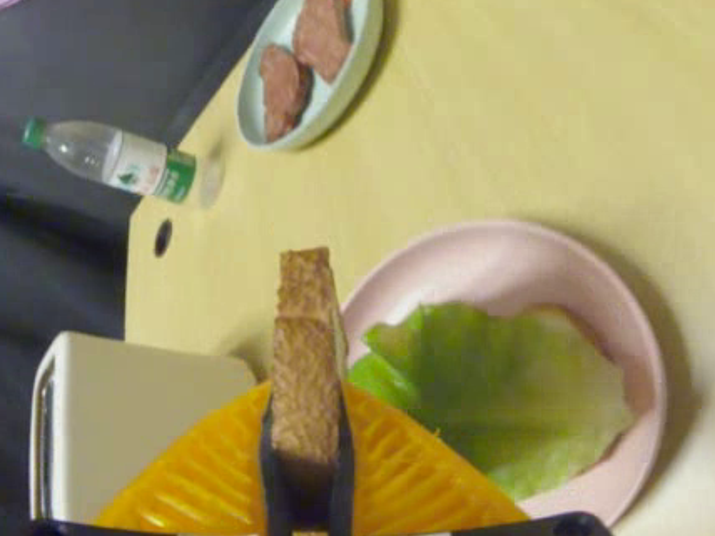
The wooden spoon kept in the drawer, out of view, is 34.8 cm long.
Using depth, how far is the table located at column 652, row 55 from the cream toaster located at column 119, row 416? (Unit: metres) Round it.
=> 0.38
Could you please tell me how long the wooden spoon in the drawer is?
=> 34.8 cm
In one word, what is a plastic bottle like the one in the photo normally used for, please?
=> Drinking
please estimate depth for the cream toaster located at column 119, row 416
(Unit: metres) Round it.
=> 0.31
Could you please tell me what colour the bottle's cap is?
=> The bottle's cap is green.
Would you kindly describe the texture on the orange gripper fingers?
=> Raised parallel ridges
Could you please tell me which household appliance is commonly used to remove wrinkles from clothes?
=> An iron
